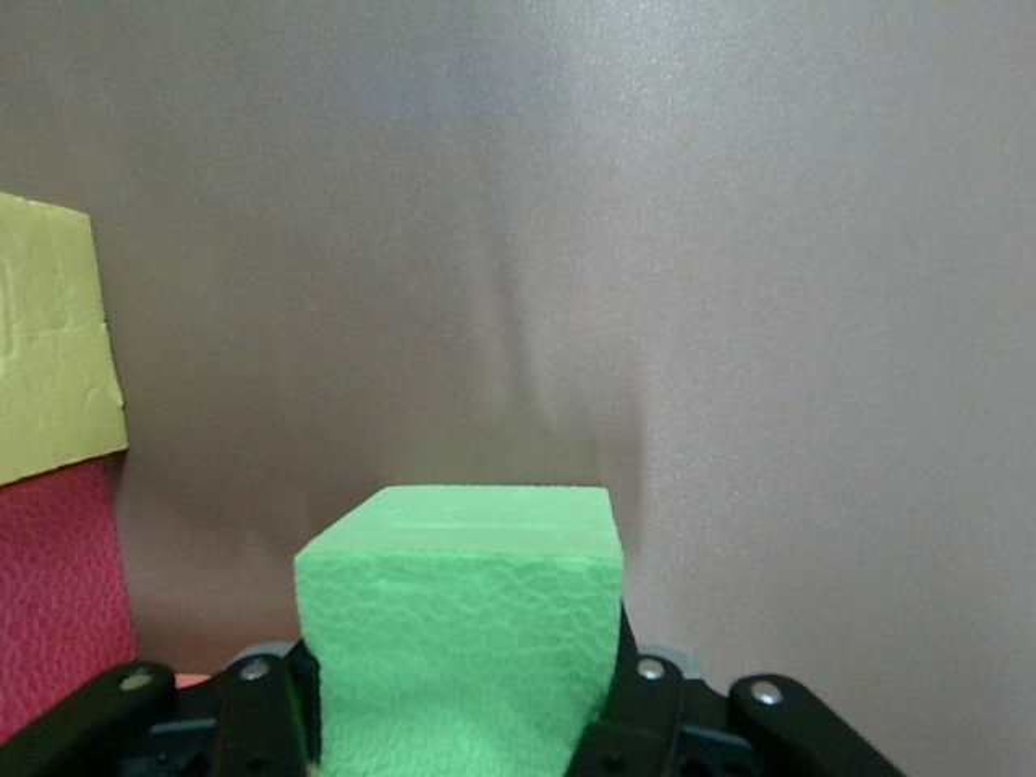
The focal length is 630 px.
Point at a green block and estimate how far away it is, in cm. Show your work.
Location: (458, 606)
Endpoints: (303, 631), (617, 631)
Apparent size = 617 − 303 = 314 px
Real size ≈ 5.6 cm
Distance from the camera = focal length × real size / apparent size = 630 × 5.6 / 314 = 11.2 cm
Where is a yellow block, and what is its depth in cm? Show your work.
Location: (59, 387)
Endpoints: (63, 209), (63, 463)
Apparent size = 463 − 209 = 254 px
Real size ≈ 6.3 cm
Distance from the camera = focal length × real size / apparent size = 630 × 6.3 / 254 = 15.6 cm
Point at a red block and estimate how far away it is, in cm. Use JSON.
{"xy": [67, 630], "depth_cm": 15.3}
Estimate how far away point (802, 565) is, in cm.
17.2
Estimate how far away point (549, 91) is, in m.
0.158
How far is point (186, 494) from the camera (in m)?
0.171
